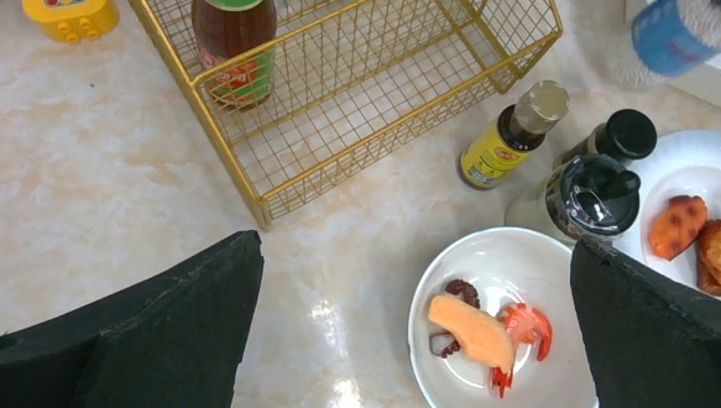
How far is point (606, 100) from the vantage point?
19.92 inches

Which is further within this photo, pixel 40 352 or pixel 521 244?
pixel 521 244

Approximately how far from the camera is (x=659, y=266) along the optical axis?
18.13 inches

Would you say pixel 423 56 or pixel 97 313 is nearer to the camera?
pixel 97 313

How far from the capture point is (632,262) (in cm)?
11.4

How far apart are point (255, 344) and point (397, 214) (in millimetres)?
154

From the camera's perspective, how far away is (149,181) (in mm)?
448

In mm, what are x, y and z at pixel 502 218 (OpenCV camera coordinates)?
(127, 13, 468)

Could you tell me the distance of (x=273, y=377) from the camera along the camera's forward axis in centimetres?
42.3

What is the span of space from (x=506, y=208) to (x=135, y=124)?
0.324m

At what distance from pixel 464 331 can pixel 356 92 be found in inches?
8.94

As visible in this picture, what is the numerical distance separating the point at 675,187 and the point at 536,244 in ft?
0.595

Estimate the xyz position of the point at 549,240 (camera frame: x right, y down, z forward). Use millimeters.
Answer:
(141, 27, 389)

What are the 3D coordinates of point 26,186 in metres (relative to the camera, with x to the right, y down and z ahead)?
(-0.259, -0.015, 0.439)

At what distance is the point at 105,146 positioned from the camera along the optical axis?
451 millimetres

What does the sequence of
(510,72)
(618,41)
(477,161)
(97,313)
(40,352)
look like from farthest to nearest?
(618,41) > (510,72) > (477,161) > (97,313) > (40,352)

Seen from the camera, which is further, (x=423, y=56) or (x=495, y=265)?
(x=423, y=56)

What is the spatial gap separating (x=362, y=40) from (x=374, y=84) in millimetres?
46

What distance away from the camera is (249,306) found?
14.5cm

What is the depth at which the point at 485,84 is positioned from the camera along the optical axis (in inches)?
19.47

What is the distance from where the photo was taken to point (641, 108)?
1.664ft

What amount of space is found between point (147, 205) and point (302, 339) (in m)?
0.163

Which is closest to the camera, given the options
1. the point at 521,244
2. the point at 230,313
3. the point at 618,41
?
the point at 230,313
